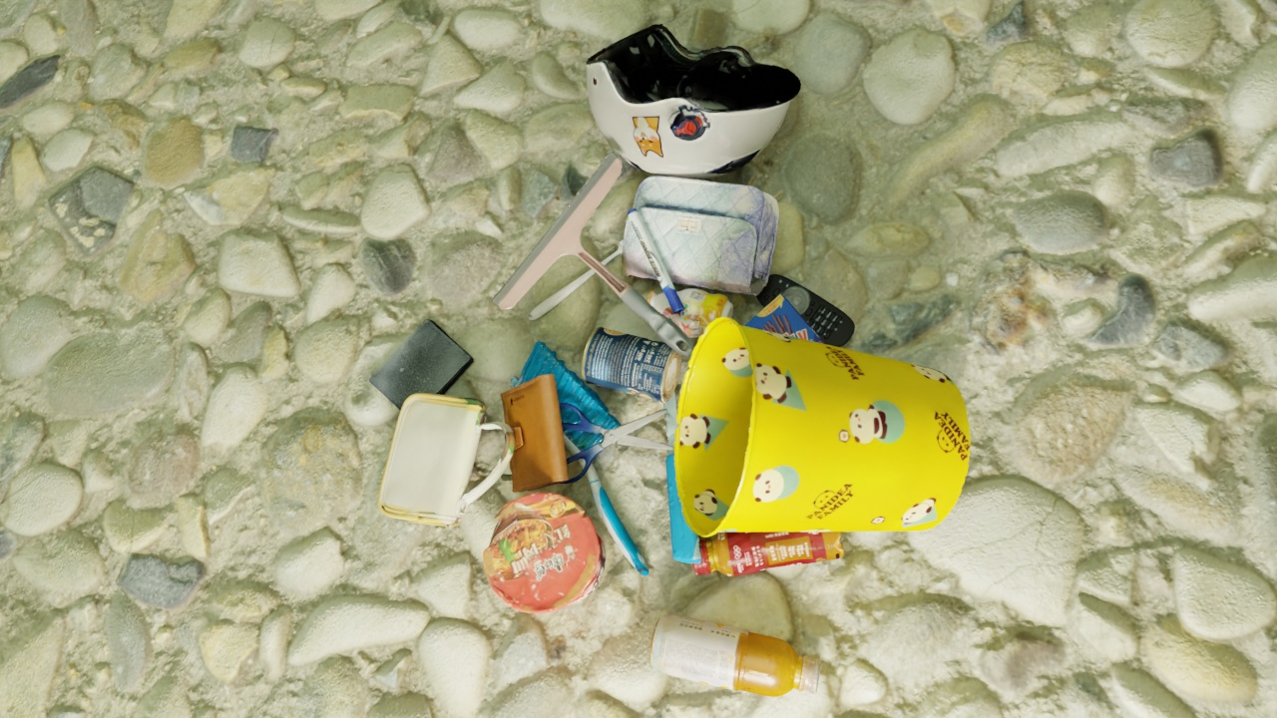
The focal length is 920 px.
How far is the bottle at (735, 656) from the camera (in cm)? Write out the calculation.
Edges: (651, 641), (818, 678)
Actual size across the line of sight ≈ 19.4 cm
Apparent size = √((818 − 651)² + (678 − 641)²) = 171 px
Depth = focal length × actual size ÷ apparent size = 920 × 19.4 ÷ 171 = 104.4 cm
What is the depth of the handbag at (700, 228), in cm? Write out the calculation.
Edges: (625, 225), (773, 249)
Actual size across the line of sight ≈ 19.2 cm
Apparent size = √((773 − 625)² + (249 − 225)²) = 150 px
Depth = focal length × actual size ÷ apparent size = 920 × 19.2 ÷ 150 = 117.8 cm
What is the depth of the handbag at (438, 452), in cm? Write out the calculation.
Edges: (465, 398), (432, 525)
Actual size across the line of sight ≈ 16.5 cm
Apparent size = √((465 − 432)² + (525 − 398)²) = 131 px
Depth = focal length × actual size ÷ apparent size = 920 × 16.5 ÷ 131 = 115.9 cm
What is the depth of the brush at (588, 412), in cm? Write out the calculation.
Edges: (520, 373), (649, 573)
Actual size across the line of sight ≈ 30.0 cm
Apparent size = √((649 − 520)² + (573 − 373)²) = 238 px
Depth = focal length × actual size ÷ apparent size = 920 × 30.0 ÷ 238 = 116.0 cm
